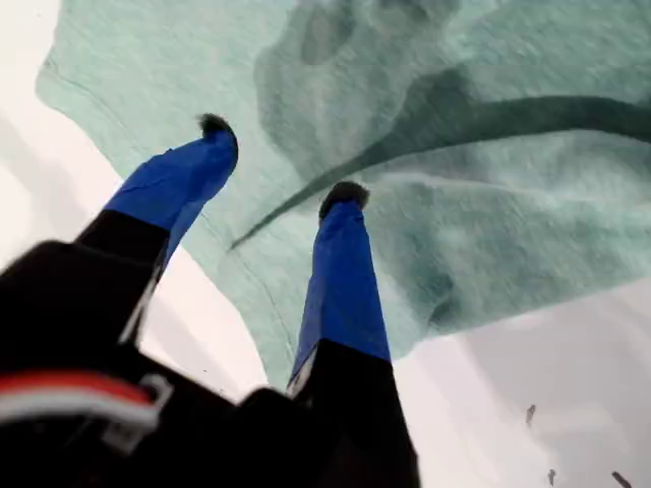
- Give me the range from the camera to the point at (183, 267).
- approx. 30.0 cm
- Range to the point at (420, 390)?
- approx. 24.4 cm
- Tell me the distance between the point at (194, 358) and the point at (441, 439).
- approx. 16.9 cm
- Checking: how far is the point at (194, 358) from my camera right now?
- approx. 33.6 cm
- What's the length of the vector from the point at (196, 280) to the point at (183, 267)?
- approx. 1.1 cm
